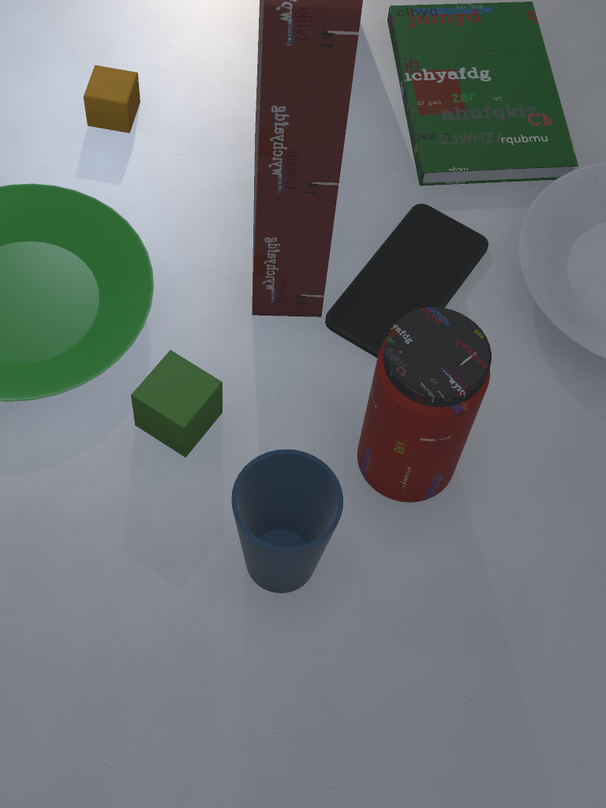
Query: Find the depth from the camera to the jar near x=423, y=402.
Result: 0.708 m
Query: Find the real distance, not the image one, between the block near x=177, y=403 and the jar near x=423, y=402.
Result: 0.186 m
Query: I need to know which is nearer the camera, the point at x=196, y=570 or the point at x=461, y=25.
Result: the point at x=196, y=570
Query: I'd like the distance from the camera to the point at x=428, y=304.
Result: 0.904 m
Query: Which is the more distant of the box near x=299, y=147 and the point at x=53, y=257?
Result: the point at x=53, y=257
